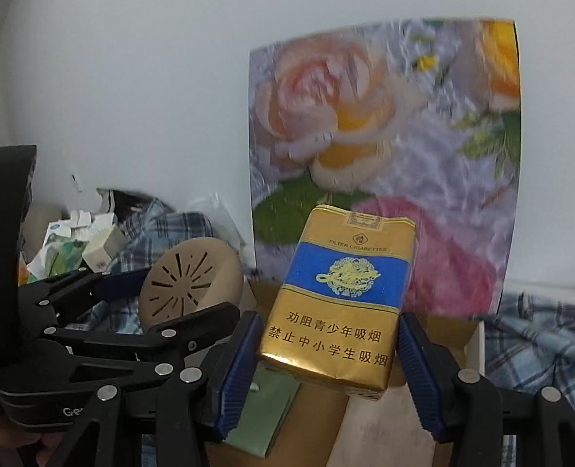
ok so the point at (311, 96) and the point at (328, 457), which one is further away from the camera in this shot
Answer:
The point at (311, 96)
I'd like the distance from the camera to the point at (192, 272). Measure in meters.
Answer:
0.182 m
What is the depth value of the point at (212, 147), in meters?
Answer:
0.426 m
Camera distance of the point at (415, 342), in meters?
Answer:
0.089 m
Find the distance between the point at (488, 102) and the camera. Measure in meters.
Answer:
0.189 m
